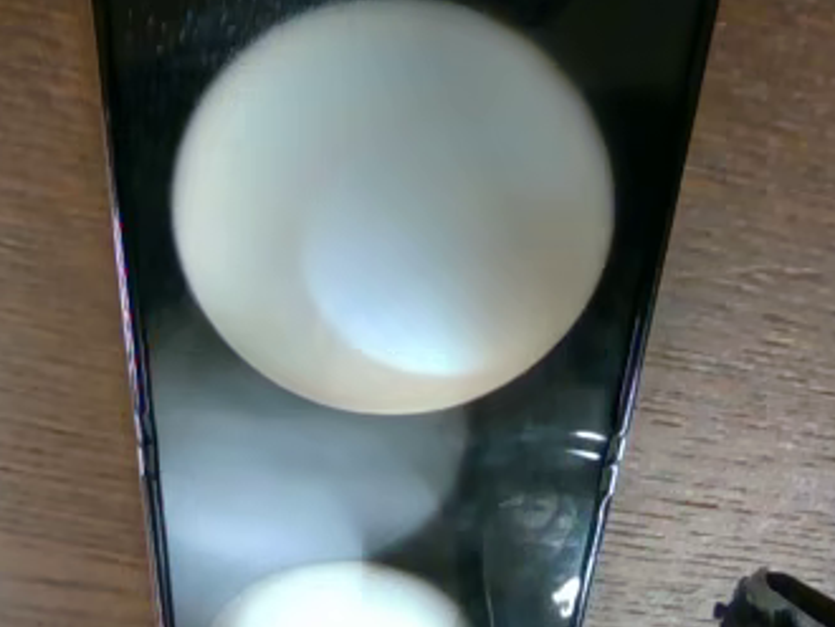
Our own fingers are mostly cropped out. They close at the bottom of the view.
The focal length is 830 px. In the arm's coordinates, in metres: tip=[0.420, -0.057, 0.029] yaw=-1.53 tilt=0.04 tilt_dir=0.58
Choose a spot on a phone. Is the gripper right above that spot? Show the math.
Phone: at (380, 479)
Going straight down, the gripper lands at: (361, 464)
Offset right in the picture ≈ 0.003 m
Offset up in the picture ≈ -0.003 m
Picture right, in the arm's axes = (cos(yaw), sin(yaw)) = (cos(-1.53), sin(-1.53)) = (0.041, -0.999)
Picture up, in the arm's axes = (-sin(yaw), cos(yaw)) = (0.999, 0.041)
Move = offset right · picture right + offset up · picture up = 0.003 · (0.041, -0.999) + (-0.003) · (0.999, 0.041) = (-0.003, -0.003) m
New position = tip + move = (0.420, -0.057) + (-0.003, -0.003) = (0.417, -0.060) m
Distance to move = √((-0.003)² + (-0.003)²) = 0.004 m
Lined up (within 0.02 m)? 0.004 < 0.02, so yes
